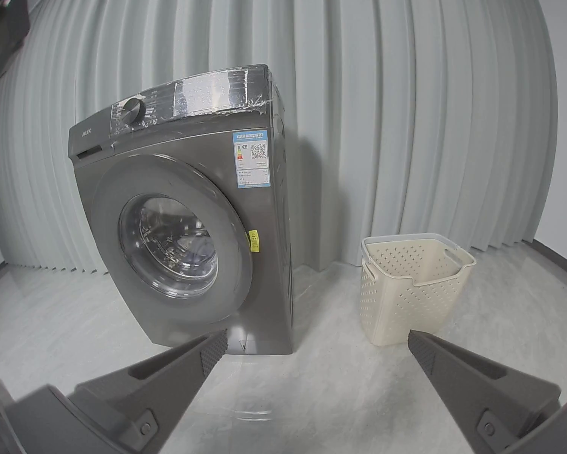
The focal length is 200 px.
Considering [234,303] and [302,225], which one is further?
[302,225]

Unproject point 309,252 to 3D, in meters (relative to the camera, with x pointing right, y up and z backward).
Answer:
(0.143, -0.140, -1.068)

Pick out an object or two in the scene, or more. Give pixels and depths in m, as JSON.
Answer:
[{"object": "basket", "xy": [410, 289], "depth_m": 0.479}]

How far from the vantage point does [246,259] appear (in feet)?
1.530

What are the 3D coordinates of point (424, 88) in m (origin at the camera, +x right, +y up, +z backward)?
(0.656, 0.691, -0.684)

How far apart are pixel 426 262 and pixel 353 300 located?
381 millimetres

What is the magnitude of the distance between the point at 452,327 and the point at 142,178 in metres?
1.186

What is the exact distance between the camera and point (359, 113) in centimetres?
78.9

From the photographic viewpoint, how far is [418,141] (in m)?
0.799

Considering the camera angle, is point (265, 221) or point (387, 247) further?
point (387, 247)

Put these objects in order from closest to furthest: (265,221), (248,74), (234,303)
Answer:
(248,74) → (265,221) → (234,303)

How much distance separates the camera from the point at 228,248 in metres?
0.457

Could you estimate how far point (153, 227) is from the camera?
54.8 centimetres

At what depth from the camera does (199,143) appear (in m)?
0.366

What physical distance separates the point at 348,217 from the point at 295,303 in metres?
0.524

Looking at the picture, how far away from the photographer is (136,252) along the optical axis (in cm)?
51.7

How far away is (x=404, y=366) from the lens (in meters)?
0.503

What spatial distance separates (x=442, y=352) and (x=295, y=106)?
0.966m
